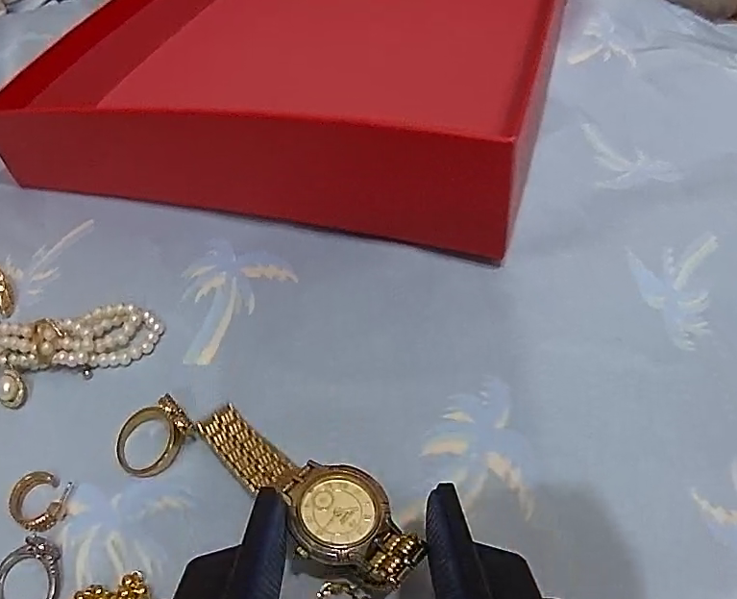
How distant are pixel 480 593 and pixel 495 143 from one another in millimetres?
119

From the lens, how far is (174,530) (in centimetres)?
13.7

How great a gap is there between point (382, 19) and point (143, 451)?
273 mm

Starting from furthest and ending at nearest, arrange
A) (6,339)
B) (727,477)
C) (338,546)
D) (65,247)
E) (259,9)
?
(259,9), (65,247), (6,339), (727,477), (338,546)

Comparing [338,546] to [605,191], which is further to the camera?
[605,191]

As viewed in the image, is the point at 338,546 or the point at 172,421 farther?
the point at 172,421

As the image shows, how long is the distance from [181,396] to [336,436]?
0.049 m

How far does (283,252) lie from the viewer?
0.687 feet

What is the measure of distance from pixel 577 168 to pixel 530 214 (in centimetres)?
4.0

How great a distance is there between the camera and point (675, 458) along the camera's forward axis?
147 millimetres

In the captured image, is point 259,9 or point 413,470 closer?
point 413,470

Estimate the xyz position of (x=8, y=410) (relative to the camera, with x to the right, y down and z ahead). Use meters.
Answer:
(-0.116, 0.033, 0.165)

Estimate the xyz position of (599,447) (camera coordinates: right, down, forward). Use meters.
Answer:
(0.064, 0.040, 0.152)

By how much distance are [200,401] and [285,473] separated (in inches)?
1.55

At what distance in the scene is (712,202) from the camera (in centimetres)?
21.6

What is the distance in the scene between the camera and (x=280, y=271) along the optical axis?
0.203 m

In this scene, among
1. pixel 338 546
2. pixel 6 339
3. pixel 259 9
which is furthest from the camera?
pixel 259 9

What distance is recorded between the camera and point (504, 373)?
0.170 metres

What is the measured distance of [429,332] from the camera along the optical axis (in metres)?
0.182

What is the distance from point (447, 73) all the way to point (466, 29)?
0.051m

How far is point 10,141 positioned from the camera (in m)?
0.234

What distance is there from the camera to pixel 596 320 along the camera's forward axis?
18.3 cm

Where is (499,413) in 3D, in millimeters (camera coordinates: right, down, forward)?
(36, 31, 161)
